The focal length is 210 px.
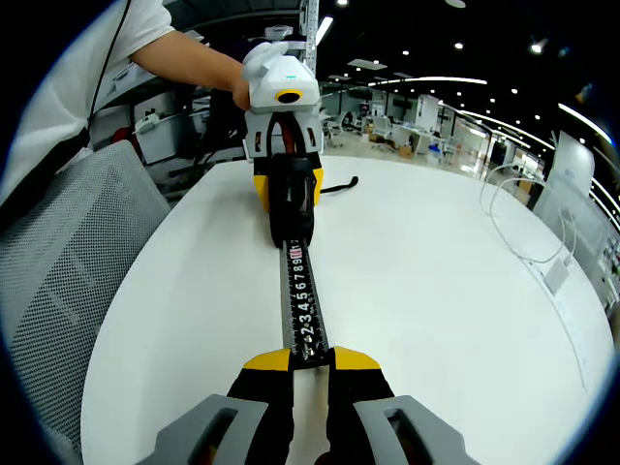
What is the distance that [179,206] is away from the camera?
0.964ft

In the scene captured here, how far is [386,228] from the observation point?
0.249 meters

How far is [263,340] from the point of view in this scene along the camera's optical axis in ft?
0.435

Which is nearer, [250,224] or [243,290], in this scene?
[243,290]

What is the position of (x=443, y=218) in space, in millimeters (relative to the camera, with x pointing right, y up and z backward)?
(211, 47, -283)

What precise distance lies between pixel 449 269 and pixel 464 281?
0.024 m

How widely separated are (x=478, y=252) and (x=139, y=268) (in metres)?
0.437

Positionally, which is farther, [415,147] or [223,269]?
[415,147]

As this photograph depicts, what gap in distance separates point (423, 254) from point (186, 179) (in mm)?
1507

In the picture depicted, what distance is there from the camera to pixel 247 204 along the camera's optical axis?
289mm

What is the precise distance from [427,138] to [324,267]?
4561 mm

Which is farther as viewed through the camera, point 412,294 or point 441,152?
point 441,152

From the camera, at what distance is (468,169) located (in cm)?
326.5

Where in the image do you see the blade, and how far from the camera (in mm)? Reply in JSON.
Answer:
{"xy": [302, 300], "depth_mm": 145}

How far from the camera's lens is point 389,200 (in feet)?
1.036

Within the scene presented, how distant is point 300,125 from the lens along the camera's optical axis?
0.222 metres

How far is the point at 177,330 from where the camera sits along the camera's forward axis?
0.128 m

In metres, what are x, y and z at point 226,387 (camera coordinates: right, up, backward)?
(-0.056, -0.091, -0.101)
